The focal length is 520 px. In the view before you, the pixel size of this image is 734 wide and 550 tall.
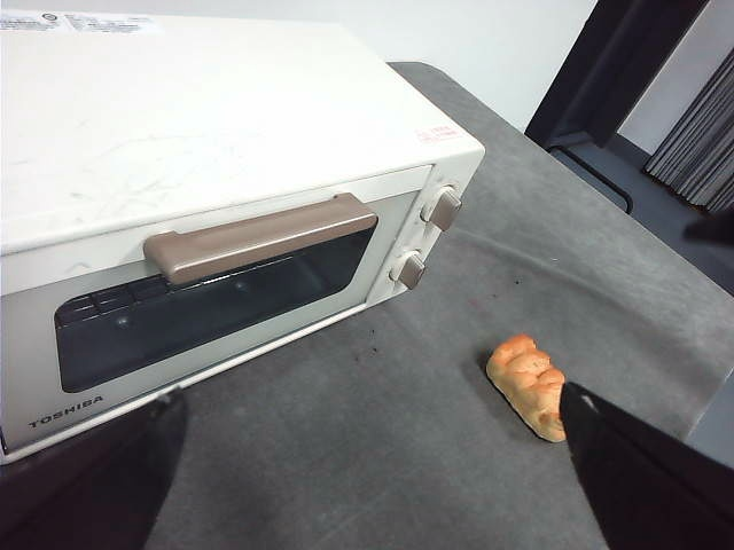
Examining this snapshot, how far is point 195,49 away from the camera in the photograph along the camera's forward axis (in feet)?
1.198

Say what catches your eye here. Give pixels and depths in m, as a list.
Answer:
- bread (530, 383): 0.494 m
- oven (218, 195): 0.269 m

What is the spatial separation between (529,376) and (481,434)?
2.89 inches

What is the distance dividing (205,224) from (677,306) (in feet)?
2.351

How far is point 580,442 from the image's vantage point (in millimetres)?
109

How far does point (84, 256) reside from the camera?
0.236m

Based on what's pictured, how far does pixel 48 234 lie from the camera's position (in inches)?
8.62

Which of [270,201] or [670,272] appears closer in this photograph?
[270,201]

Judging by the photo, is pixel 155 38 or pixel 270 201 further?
pixel 155 38

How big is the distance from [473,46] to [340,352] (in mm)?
941

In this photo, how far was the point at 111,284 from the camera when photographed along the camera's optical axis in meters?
0.261

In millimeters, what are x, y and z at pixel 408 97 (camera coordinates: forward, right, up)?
(429, 27, 146)

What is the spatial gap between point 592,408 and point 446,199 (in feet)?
1.074

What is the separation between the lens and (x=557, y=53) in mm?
1431

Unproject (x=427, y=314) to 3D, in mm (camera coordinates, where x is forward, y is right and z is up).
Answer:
(566, 56, -42)

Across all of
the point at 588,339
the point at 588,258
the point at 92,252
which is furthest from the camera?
the point at 588,258

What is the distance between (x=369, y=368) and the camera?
488mm

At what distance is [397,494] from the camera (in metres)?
0.410
